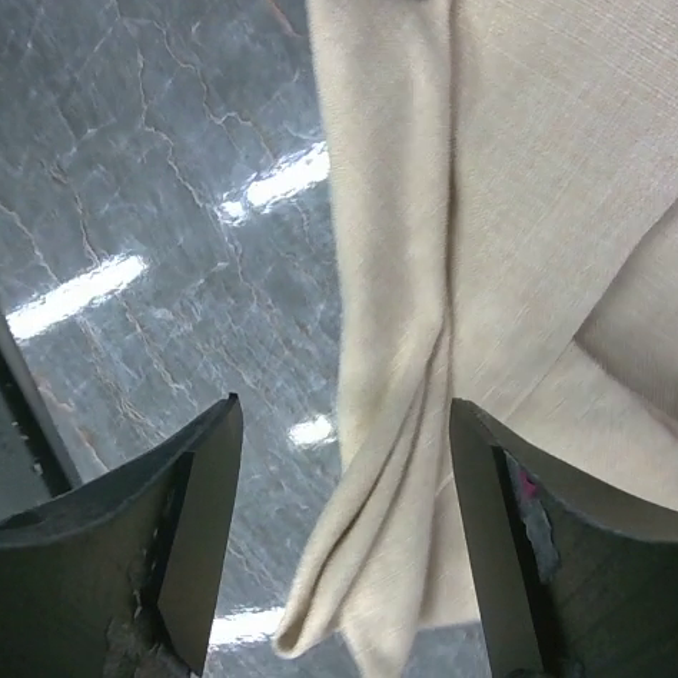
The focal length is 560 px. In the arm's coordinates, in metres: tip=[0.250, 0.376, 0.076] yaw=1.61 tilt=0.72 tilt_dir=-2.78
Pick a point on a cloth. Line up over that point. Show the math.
Cloth: at (572, 170)
Going straight down, the gripper lands at: (373, 380)
Error right in the picture ≈ 0.059 m
Error up in the picture ≈ 0.066 m
Picture right, in the arm's axes = (cos(yaw), sin(yaw)) = (cos(1.61), sin(1.61)) = (-0.039, 0.999)
Picture up, in the arm's axes = (-sin(yaw), cos(yaw)) = (-0.999, -0.039)
Move = error right · picture right + error up · picture up = 0.059 · (-0.039, 0.999) + 0.066 · (-0.999, -0.039) = (-0.068, 0.056) m
Target = tip + move = (0.250, 0.376) + (-0.068, 0.056) = (0.182, 0.432) m
Distance to move = √((-0.068)² + 0.056²) = 0.088 m
Lined up before the move (within 0.02 m)? 0.088 ≥ 0.02, so no
